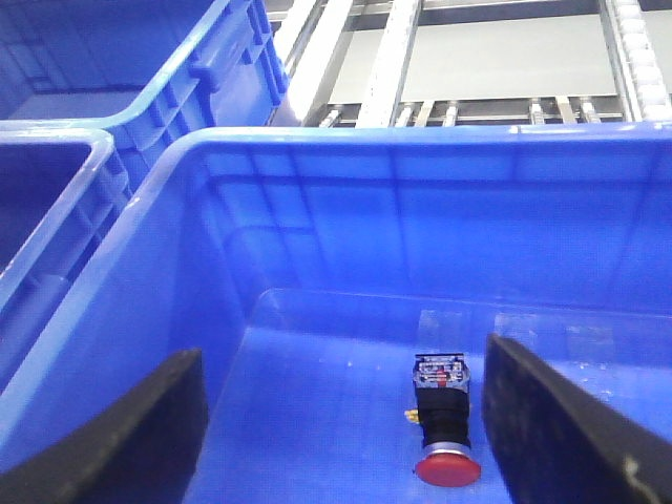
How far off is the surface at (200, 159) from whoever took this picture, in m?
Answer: 0.326 m.
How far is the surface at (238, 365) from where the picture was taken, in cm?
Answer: 38.7 cm.
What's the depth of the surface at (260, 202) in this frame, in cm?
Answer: 35.2 cm.
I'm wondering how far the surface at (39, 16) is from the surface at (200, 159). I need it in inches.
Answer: 19.9 in.
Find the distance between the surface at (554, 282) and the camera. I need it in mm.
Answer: 349 mm.
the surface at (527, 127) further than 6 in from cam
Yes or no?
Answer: Yes.
